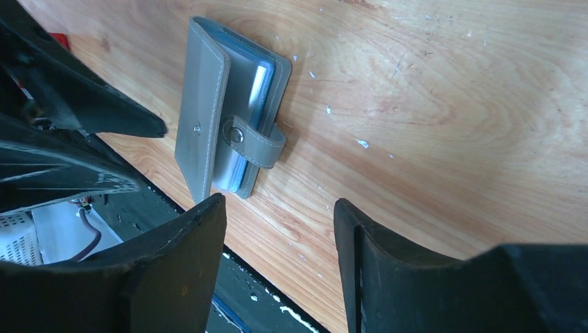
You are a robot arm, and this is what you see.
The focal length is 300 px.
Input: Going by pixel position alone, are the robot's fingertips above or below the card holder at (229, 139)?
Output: below
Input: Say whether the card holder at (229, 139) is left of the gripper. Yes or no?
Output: yes
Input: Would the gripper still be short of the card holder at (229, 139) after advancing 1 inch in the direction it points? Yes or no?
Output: yes
